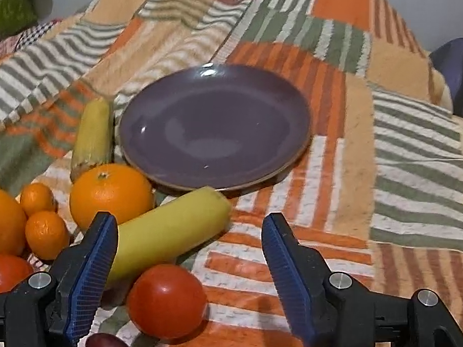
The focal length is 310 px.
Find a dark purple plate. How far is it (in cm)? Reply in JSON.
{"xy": [223, 127], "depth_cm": 31.4}
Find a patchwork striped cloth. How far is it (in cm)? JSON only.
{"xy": [391, 189], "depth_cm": 23.2}
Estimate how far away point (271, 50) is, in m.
0.411
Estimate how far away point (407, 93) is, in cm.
38.8
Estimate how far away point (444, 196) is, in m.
0.221
